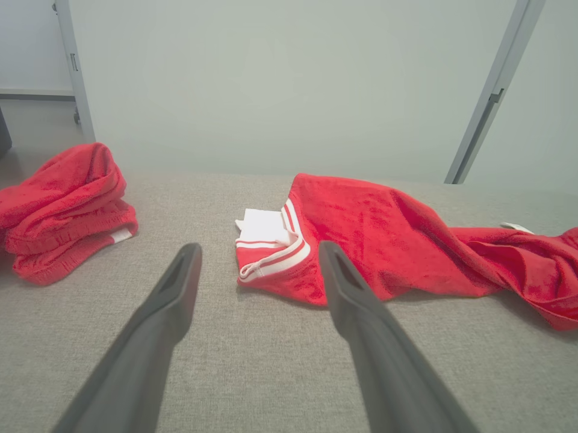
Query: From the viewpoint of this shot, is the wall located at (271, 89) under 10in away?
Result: No
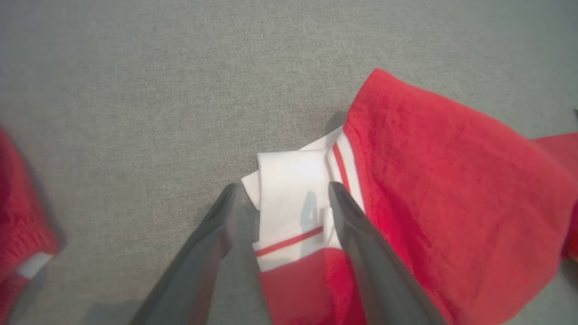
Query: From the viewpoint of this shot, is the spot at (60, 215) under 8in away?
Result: Yes
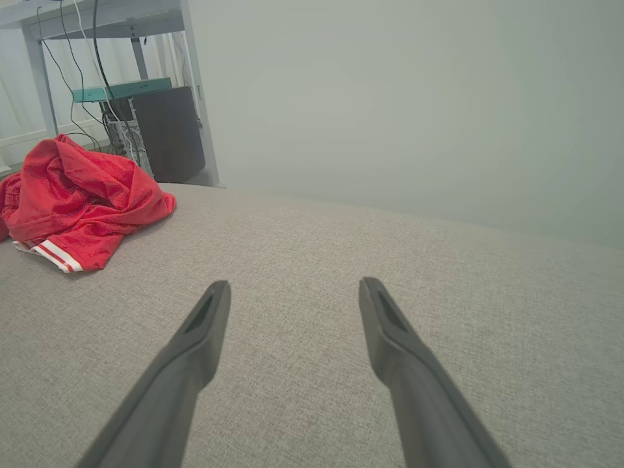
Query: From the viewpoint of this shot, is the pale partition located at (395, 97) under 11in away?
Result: No
